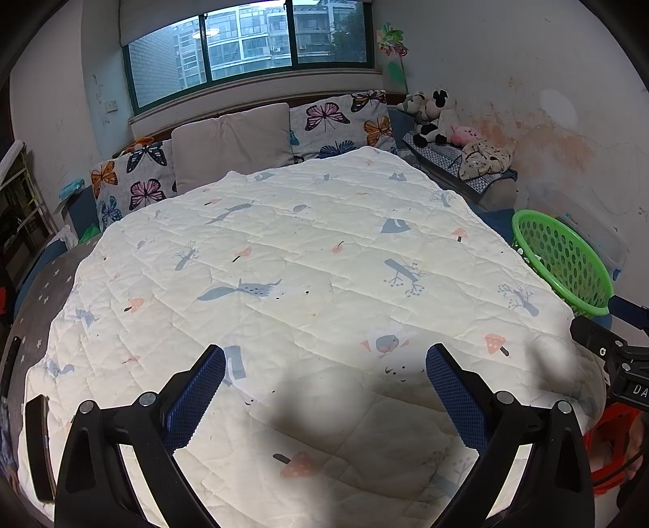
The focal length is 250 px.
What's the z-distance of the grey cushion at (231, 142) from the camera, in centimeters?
95.7

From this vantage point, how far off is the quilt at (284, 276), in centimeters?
28.7

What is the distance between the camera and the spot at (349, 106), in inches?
40.1

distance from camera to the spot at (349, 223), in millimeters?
354

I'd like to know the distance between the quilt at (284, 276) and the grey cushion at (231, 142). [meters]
0.973

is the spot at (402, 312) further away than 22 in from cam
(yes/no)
no

